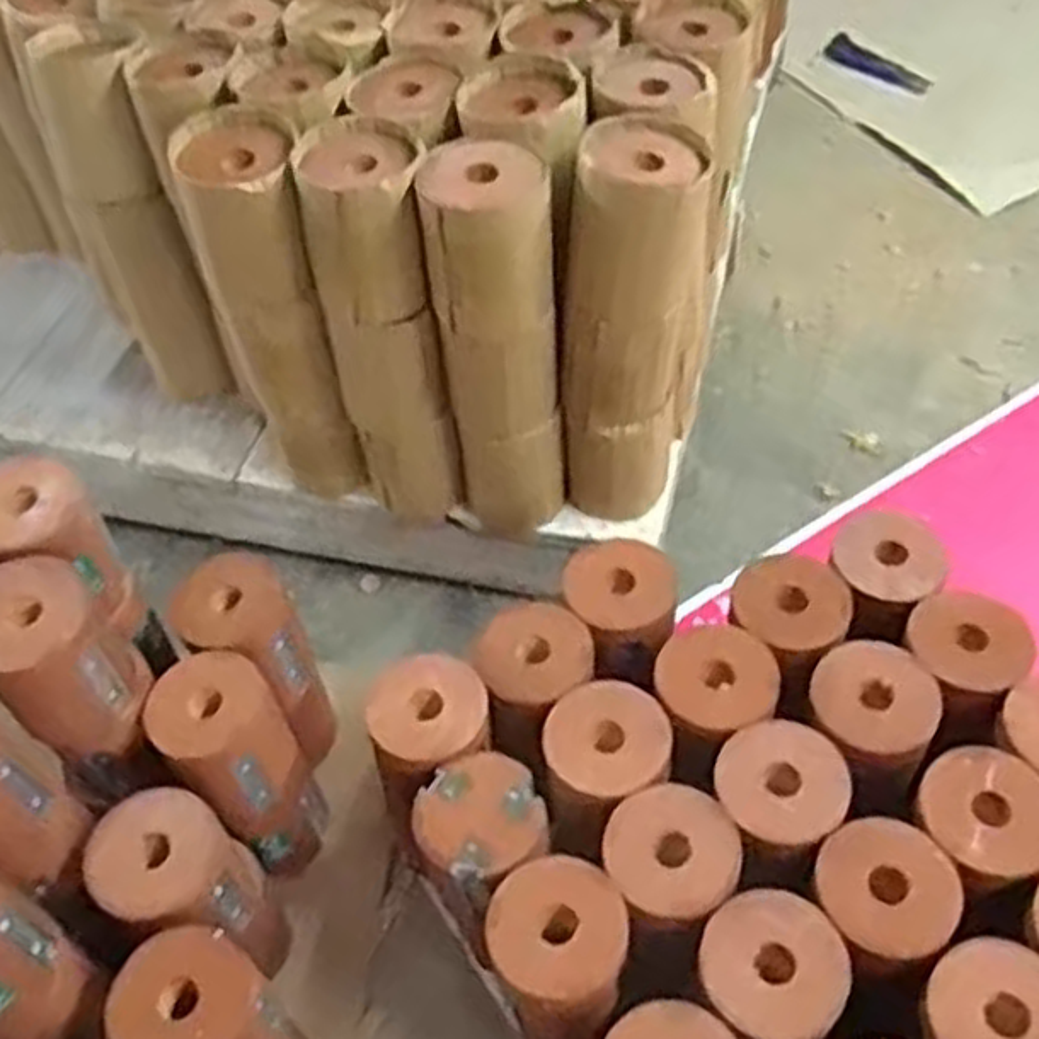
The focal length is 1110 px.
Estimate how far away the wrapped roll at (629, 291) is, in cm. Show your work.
Opposite edges: (647, 114), (618, 520)
True span ≈ 30.0 cm
Apparent span = √((647 - 618)² + (520 - 114)²) = 407 px
Depth = focal length · true span / apparent span = 1110 · 30.0 / 407 = 81.8 cm
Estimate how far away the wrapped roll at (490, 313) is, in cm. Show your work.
Opposite edges: (482, 140), (498, 533)
True span ≈ 29.3 cm
Apparent span = √((498 - 482)² + (533 - 140)²) = 393 px
Depth = focal length · true span / apparent span = 1110 · 29.3 / 393 = 82.8 cm
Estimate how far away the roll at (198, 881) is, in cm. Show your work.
Opposite edges: (82, 855), (289, 927)
True span ≈ 14.3 cm
Apparent span = √((289 - 82)² + (927 - 855)²) = 219 px
Depth = focal length · true span / apparent span = 1110 · 14.3 / 219 = 72.5 cm
